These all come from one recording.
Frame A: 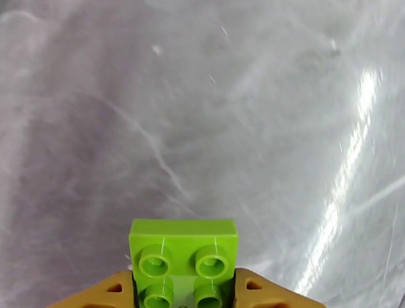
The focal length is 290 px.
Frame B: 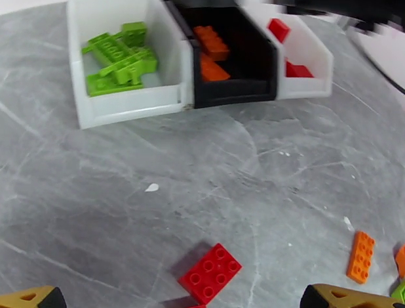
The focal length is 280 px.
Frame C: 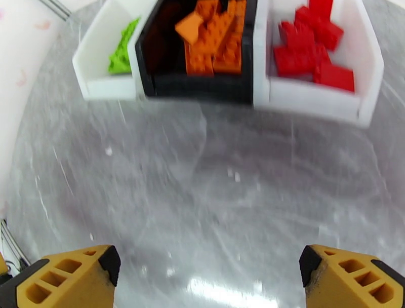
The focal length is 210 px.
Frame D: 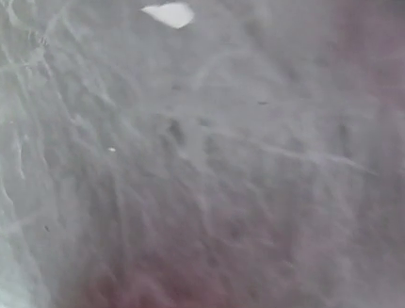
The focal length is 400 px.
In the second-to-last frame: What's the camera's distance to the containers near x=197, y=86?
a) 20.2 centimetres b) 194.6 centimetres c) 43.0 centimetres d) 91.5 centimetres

a

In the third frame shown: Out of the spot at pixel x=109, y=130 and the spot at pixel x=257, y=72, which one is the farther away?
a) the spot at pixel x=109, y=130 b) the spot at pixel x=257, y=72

a

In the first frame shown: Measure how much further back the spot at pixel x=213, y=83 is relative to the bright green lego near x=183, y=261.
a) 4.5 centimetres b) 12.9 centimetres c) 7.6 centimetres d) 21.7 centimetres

c

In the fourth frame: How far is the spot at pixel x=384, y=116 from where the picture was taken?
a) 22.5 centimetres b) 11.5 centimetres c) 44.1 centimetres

b

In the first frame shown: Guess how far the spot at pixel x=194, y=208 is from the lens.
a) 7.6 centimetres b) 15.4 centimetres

b

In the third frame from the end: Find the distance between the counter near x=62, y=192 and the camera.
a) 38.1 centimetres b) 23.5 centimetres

b

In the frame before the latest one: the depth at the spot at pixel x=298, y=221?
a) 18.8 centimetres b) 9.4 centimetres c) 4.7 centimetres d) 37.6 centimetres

a

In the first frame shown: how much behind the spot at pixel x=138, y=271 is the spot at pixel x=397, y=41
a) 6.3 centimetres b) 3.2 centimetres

a

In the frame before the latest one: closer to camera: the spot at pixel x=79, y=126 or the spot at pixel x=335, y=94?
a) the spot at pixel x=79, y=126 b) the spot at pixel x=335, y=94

b

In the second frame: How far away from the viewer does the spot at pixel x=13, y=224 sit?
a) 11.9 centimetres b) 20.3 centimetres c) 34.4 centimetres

b

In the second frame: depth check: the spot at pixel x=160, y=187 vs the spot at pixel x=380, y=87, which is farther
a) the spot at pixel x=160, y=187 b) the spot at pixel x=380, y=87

b

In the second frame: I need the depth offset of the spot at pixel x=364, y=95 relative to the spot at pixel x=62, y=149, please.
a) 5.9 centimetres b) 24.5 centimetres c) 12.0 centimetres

b

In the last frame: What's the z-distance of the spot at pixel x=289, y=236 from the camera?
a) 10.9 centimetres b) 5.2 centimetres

a

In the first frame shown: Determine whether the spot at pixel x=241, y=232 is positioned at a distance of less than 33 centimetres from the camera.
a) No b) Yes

b

